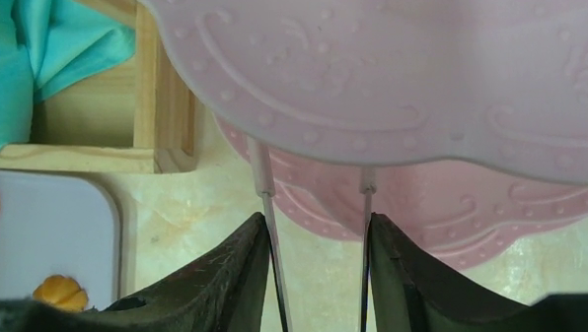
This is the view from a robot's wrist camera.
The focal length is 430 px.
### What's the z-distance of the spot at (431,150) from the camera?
About 6.3cm.

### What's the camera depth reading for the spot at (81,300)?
About 33.6cm.

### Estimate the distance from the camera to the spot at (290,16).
About 7.0cm.

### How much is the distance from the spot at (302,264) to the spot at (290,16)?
About 24.5cm.

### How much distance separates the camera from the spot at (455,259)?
About 25.3cm.

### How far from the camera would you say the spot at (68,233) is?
About 34.1cm.

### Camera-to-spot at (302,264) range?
About 29.7cm.

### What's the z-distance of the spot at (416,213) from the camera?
About 25.9cm.

